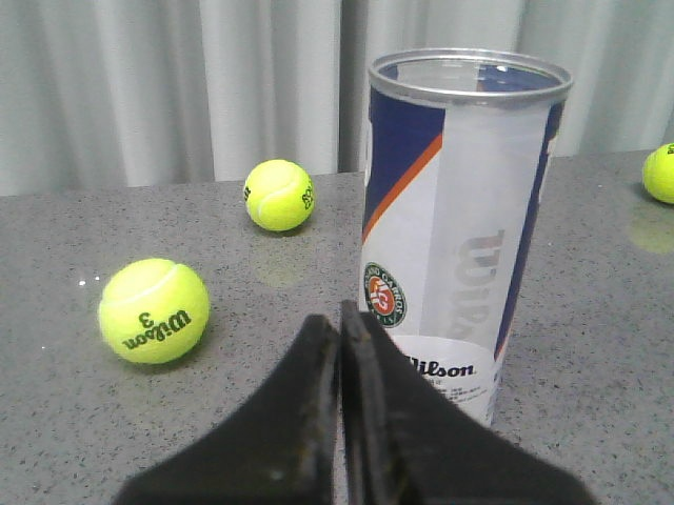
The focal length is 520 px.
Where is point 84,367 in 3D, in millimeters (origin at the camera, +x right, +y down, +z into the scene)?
(-165, 90, 339)

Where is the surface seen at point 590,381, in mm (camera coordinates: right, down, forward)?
(163, 99, 337)

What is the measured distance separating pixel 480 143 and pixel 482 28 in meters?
0.479

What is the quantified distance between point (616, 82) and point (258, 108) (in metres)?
0.489

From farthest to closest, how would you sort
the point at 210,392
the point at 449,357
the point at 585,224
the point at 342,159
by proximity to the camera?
the point at 342,159, the point at 585,224, the point at 210,392, the point at 449,357

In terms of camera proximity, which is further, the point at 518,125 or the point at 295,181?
the point at 295,181

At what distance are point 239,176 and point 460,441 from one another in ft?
1.843

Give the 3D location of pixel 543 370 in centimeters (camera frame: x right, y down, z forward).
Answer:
(13.7, 9.4, 34.5)

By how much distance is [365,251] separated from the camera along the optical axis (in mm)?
225

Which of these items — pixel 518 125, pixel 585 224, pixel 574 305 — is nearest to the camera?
pixel 518 125

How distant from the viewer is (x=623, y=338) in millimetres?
374

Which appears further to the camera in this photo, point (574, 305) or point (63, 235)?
point (63, 235)

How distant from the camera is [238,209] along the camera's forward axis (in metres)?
0.539

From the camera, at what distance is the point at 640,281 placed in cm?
43.5

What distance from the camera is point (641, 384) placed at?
1.099 feet

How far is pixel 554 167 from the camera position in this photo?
0.651 m

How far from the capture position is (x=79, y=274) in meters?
0.431

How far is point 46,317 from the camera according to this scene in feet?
1.256

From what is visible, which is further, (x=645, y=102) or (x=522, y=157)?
(x=645, y=102)

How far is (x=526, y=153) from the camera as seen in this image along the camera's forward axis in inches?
7.06

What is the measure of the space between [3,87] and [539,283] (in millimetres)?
534

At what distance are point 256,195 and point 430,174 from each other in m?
0.303
